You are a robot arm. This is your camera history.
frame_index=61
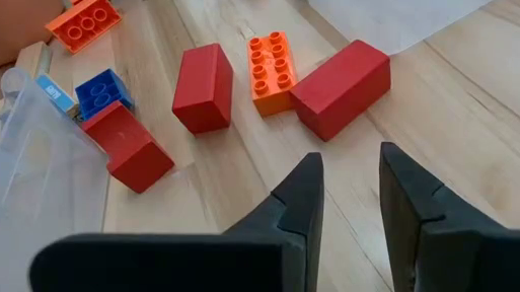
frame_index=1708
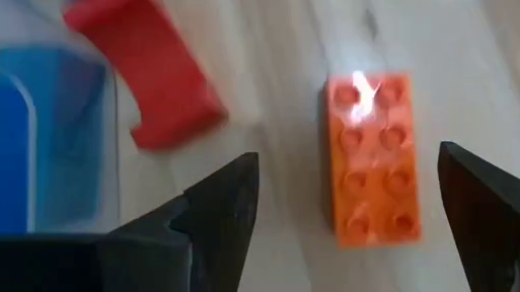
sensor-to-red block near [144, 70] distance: 128 mm
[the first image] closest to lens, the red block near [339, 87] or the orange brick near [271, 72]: the red block
